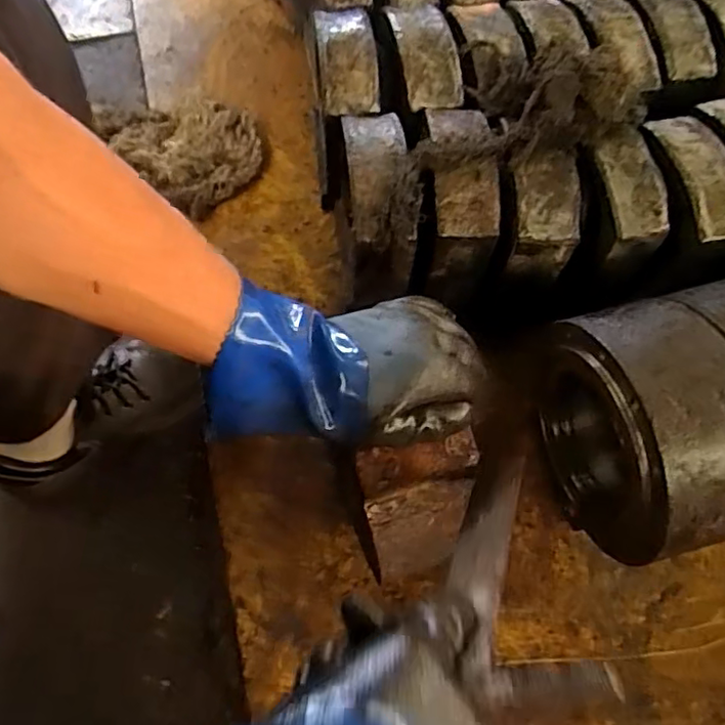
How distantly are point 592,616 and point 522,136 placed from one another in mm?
467

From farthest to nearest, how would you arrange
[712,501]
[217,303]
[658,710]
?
[658,710] → [712,501] → [217,303]

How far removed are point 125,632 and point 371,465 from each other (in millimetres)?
358

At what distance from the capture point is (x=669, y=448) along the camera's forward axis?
1.445 ft

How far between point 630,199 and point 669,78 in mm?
182

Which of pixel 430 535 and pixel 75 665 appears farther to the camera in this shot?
pixel 75 665

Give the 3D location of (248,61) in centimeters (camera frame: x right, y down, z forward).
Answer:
(-16.4, -43.3, 89.1)

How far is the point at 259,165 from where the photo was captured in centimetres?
80.0

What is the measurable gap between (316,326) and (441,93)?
36.3 cm

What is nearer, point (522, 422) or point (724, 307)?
point (724, 307)

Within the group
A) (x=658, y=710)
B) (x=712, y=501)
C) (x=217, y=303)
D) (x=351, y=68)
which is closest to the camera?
(x=217, y=303)

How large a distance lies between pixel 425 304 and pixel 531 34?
1.273ft

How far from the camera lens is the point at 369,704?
9.25 inches

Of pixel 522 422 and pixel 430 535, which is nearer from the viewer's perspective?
pixel 430 535

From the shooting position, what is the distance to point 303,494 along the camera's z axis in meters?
0.650

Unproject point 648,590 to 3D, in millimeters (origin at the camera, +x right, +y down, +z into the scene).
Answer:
(283, 225, 611)

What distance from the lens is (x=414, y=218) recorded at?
583mm

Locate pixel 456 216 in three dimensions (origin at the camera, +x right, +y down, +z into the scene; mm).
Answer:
(88, -137, 581)

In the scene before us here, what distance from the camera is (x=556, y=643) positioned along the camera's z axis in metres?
0.594

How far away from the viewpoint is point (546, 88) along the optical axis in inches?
22.74

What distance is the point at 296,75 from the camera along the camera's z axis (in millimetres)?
859

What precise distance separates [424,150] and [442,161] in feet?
0.069

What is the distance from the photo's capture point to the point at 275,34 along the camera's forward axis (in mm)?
906
